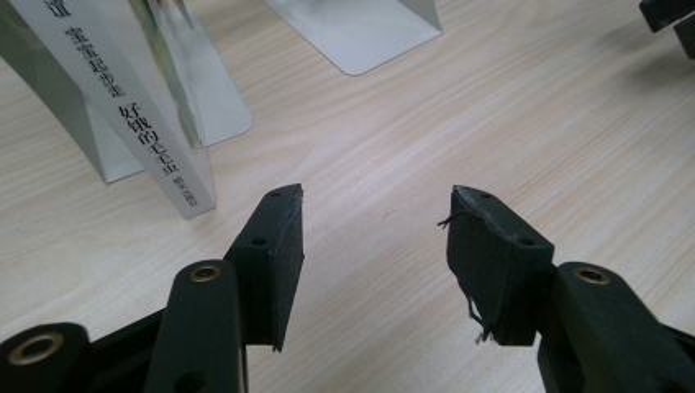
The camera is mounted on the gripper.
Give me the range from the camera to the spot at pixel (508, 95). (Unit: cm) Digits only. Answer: 22.8
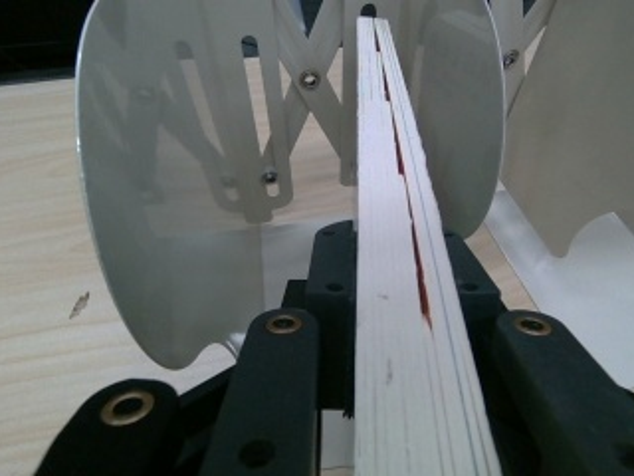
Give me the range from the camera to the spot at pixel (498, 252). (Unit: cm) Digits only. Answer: 24.8
